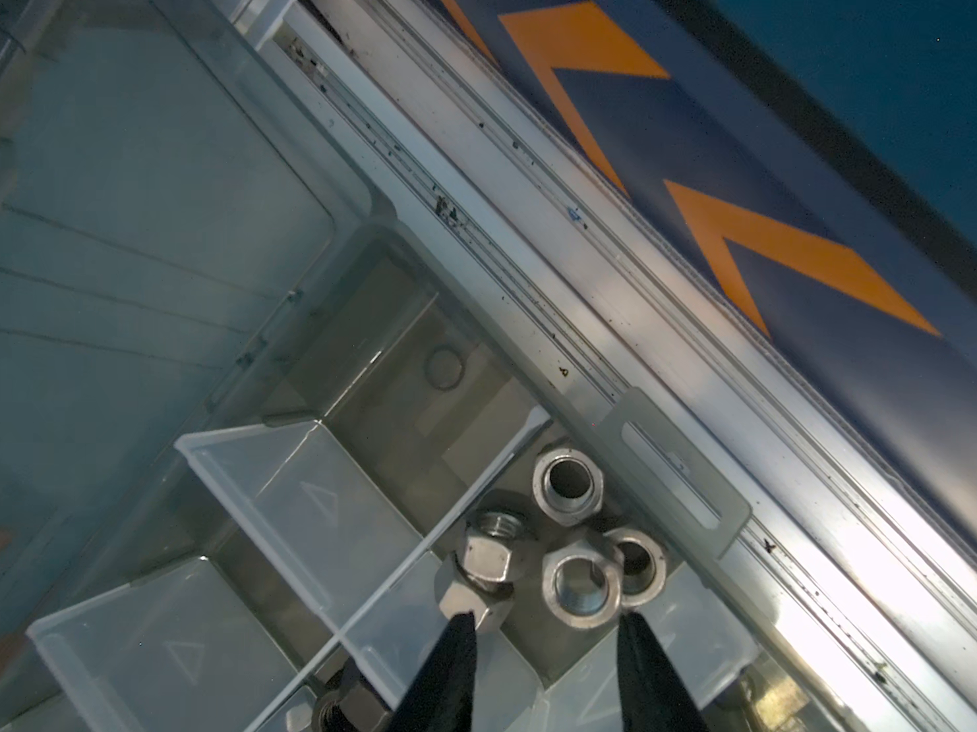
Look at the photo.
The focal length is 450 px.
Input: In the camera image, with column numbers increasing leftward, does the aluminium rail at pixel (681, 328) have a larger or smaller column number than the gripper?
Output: Smaller.
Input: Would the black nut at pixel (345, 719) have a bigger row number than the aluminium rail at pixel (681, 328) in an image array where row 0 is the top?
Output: Yes.
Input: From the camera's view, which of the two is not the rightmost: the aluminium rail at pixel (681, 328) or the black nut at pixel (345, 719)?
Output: The black nut.
